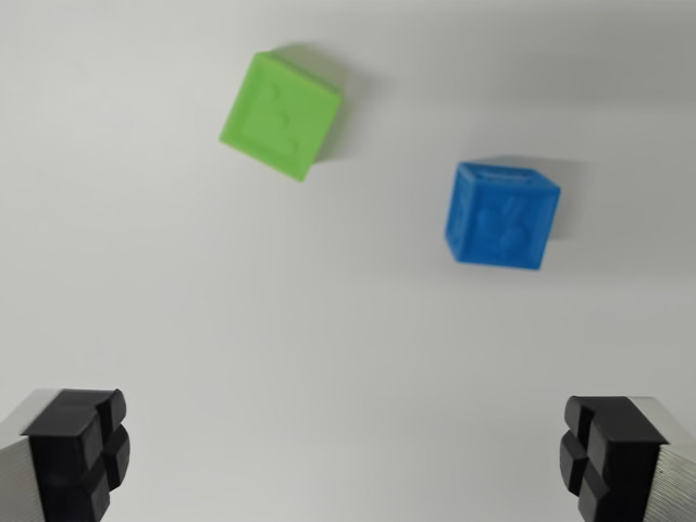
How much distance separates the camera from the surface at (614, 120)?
370 mm.
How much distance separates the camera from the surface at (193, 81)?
361 mm.
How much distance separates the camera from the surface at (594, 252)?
404 mm.
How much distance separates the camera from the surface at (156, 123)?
371 mm.
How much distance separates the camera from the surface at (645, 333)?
427 mm.
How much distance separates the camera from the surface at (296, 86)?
311 mm.
